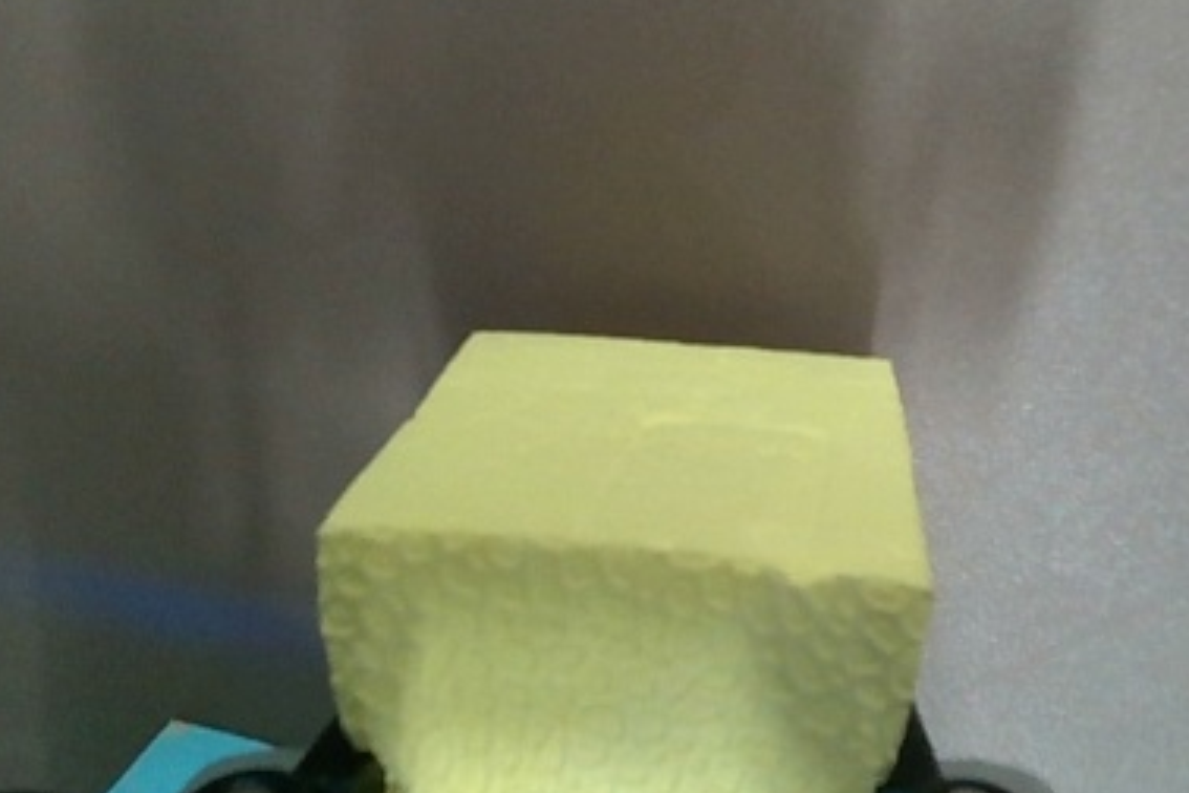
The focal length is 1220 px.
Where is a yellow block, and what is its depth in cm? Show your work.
Pixel: (624, 577)
Edge pixels: (334, 674), (913, 674)
Apparent span = 913 - 334 = 579 px
Physical span: about 5.6 cm
Distance = focal length * physical span / apparent span = 1220 * 5.6 / 579 = 11.8 cm
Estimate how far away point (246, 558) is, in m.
0.204
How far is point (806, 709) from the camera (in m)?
0.116
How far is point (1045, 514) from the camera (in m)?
0.188
